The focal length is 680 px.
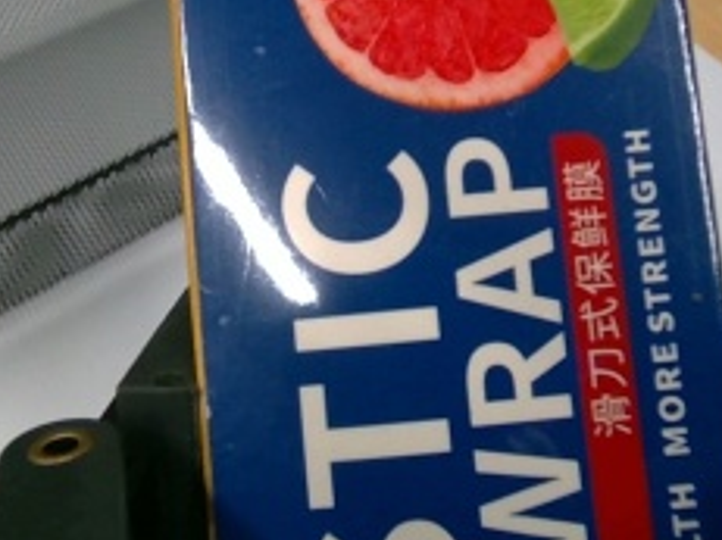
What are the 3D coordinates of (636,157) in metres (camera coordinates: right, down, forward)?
(0.028, -0.011, 0.068)

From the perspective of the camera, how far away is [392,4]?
7.0cm

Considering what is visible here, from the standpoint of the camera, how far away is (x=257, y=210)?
0.225 feet

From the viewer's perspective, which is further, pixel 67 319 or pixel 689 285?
pixel 67 319

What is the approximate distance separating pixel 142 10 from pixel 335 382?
0.380 metres

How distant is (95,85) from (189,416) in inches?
13.15

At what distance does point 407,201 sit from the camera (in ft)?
0.224

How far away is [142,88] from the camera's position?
0.359 metres

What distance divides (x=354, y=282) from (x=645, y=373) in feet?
0.098

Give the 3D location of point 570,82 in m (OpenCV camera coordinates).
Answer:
(0.021, -0.019, 0.069)

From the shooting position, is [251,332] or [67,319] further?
[67,319]

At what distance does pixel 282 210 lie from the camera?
0.224ft

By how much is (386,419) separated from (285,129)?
0.031m

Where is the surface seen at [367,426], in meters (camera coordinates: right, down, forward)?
(0.001, 0.015, 0.066)

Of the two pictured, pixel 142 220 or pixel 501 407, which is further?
pixel 142 220

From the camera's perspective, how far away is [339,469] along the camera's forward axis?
66mm

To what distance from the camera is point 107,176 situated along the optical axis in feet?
0.836

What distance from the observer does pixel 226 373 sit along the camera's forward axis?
6.7 cm

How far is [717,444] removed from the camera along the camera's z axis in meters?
0.066

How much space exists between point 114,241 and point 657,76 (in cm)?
26.6

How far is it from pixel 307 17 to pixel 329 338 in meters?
0.033
